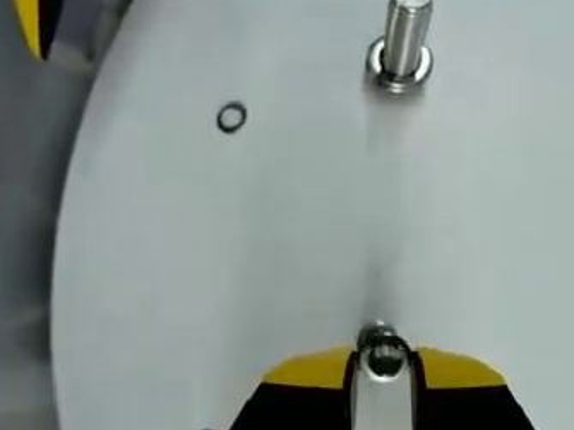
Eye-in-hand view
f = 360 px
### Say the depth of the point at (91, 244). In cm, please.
about 20.4cm

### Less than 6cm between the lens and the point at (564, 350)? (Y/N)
N

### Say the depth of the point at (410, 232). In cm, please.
about 16.9cm

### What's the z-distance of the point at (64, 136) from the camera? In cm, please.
about 24.1cm

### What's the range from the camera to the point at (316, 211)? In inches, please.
about 7.1in

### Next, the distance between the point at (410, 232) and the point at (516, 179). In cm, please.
about 6.6cm

